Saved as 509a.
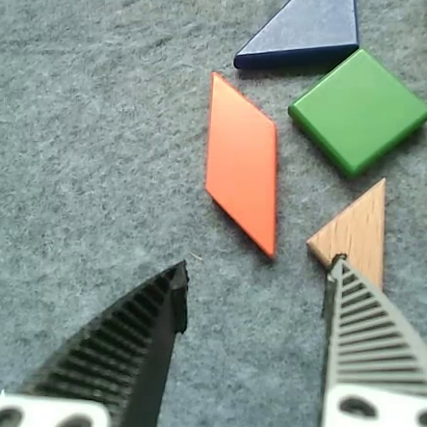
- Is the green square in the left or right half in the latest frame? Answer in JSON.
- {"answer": "right"}
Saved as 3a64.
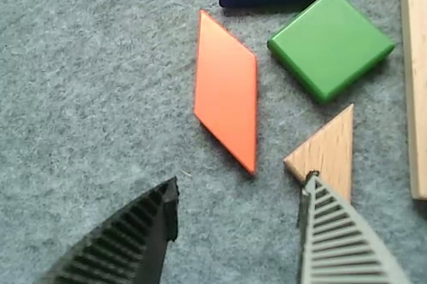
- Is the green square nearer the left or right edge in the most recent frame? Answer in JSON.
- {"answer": "right"}
